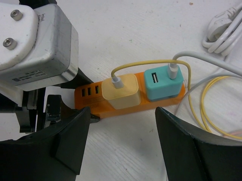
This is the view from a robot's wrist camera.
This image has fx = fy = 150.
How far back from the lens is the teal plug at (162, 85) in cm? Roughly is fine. approx. 16 cm
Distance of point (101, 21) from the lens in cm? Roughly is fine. approx. 29 cm
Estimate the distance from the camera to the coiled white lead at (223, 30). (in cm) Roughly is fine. approx. 21 cm
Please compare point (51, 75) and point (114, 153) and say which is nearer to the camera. point (51, 75)
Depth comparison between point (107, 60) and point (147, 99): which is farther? point (107, 60)
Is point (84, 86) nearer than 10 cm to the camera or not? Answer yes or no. no
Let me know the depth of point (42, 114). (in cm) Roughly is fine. approx. 16 cm
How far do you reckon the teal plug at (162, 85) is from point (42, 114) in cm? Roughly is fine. approx. 13 cm
